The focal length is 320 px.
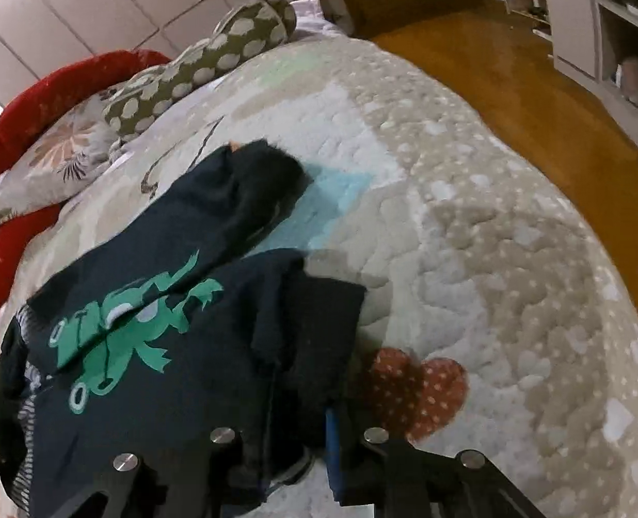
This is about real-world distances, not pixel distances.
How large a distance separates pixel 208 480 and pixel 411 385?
0.082 m

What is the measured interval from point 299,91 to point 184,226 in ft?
0.581

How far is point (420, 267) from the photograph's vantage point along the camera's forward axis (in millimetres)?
137

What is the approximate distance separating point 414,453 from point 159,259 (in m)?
0.191

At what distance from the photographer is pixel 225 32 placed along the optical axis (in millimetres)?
427

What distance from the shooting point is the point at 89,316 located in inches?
7.76

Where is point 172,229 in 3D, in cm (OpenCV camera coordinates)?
(-10.2, -2.2, 20.4)

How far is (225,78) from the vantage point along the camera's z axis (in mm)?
445

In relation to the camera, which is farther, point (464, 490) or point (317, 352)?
point (317, 352)

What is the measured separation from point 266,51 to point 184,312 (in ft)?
1.475

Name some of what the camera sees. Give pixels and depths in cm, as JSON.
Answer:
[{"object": "cloud-print bolster", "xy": [205, 70], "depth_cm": 46.6}, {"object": "wooden floor", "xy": [529, 116], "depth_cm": 91.6}]

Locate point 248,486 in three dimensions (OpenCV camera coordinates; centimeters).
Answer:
(-1.6, 5.4, 6.1)

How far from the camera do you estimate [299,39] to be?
18.89 inches

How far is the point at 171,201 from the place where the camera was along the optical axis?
21.8 centimetres

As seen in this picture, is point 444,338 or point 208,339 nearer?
point 444,338

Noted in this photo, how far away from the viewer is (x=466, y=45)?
1.361 metres

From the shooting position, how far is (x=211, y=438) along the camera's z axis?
0.071 metres

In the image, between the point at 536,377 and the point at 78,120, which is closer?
the point at 536,377
